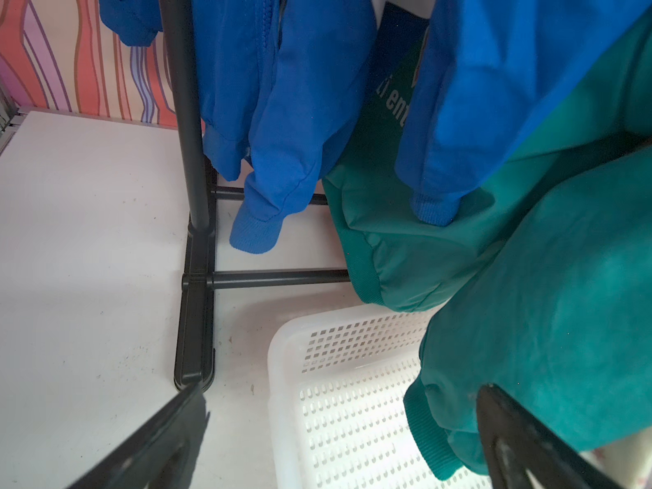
Tell me the along-axis distance from the gripper's tips to the white basket at pixel column 342, row 358. In centimetres, please.
Answer: 18.9 centimetres
What side-to-side motion aligns the claw with the white basket at pixel column 342, row 358 (centimetres)?
Answer: 0.7 centimetres right
